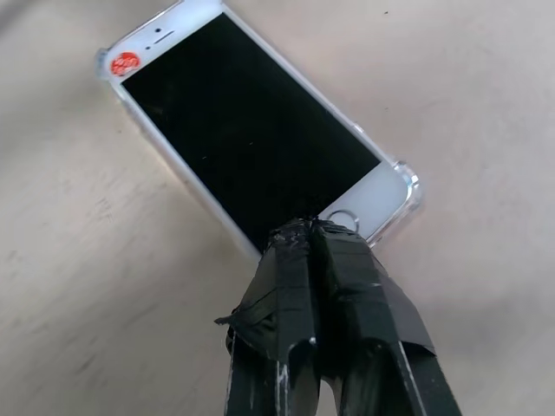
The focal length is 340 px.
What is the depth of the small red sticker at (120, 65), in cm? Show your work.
Real size: about 1.1 cm
Edges: (111, 71), (137, 55)
Apparent size = sqrt((137 - 111)^2 + (71 - 55)^2) = 31 px
Depth = focal length * real size / apparent size = 340 * 1.1 / 31 = 12.1 cm
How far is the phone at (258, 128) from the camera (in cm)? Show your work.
Real size: about 5.5 cm
Edges: (200, 194), (304, 78)
Apparent size = sqrt((304 - 200)^2 + (194 - 78)^2) = 156 px
Depth = focal length * real size / apparent size = 340 * 5.5 / 156 = 12.0 cm
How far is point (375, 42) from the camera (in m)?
0.124
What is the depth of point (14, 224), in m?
0.115
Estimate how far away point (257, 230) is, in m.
0.105
